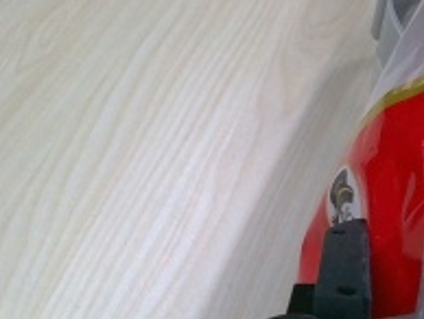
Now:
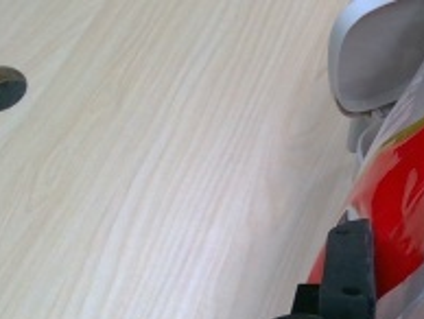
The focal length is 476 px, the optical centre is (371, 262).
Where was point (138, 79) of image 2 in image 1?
out of view
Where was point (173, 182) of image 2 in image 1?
[180, 57]
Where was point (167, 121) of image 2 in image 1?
out of view
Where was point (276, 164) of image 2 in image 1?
[292, 51]
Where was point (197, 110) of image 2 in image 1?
out of view
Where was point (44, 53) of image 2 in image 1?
out of view
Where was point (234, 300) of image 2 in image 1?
[236, 182]
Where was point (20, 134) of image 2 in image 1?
out of view
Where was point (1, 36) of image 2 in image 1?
out of view
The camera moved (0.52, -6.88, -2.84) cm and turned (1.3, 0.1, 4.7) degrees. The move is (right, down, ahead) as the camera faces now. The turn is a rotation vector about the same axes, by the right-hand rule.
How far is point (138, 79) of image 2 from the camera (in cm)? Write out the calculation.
In image 1: out of view, so can't triangulate
Estimated depth ~ 42.3 cm
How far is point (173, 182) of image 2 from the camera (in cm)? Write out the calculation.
In image 1: (180, 57)
Lens distortion: small
With the camera's turn undone = (180, 57) rotated by (-1.3, -0.1, -4.7) degrees = (165, 86)
Shift in y = 86 - 182 = -96 px
Pixels from centre = 86 - 262 = -176 px
Depth = (focal length * move down - pixels from centre * move ahead) / shift = (476 * (-6.88) - (-176) * (-2.84)) / (-96) = (-3274.88 - 499.84) / (-96) = -3774.72 / (-96) = 39.3 cm
